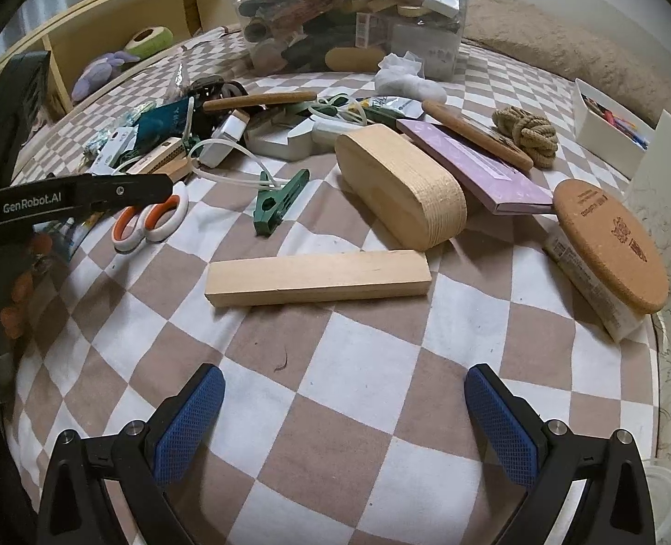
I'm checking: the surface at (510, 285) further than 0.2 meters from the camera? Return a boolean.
False
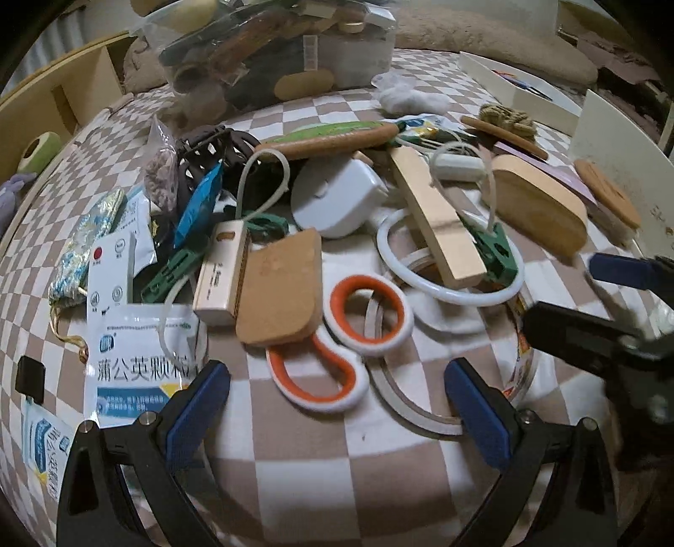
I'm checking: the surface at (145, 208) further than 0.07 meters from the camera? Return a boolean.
True
